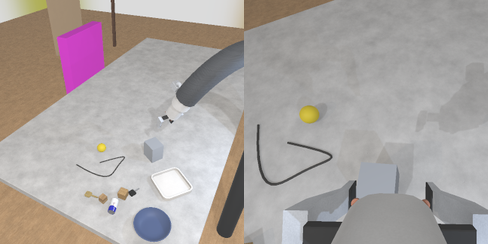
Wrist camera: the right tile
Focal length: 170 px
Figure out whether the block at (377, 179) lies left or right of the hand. Left, as far as I can tell.
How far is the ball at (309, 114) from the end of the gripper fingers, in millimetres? Around 284 millimetres, I'd say.
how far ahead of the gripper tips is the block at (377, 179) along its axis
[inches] Roughly 4.0 inches.
